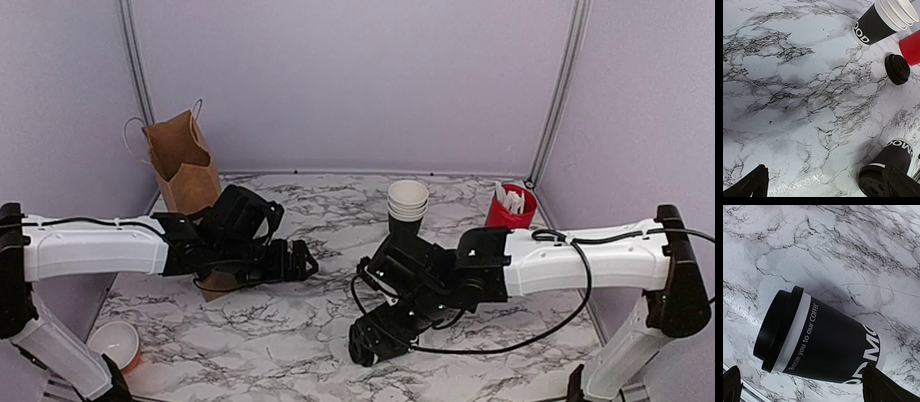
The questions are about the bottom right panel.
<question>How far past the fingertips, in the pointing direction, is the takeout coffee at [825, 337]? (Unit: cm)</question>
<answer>roughly 2.3cm</answer>
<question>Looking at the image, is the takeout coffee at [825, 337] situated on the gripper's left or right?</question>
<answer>right</answer>
